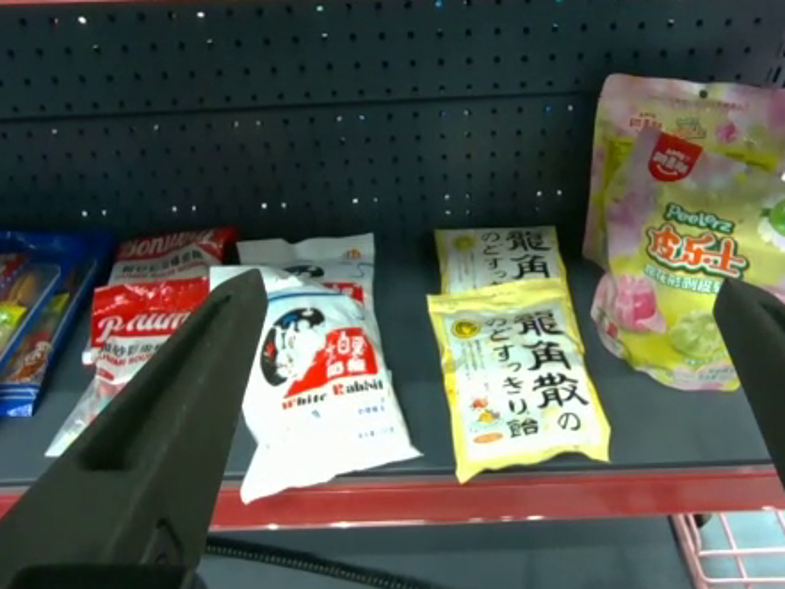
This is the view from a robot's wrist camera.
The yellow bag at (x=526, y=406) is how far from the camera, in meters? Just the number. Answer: 0.418
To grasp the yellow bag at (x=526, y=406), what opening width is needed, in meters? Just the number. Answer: 0.104
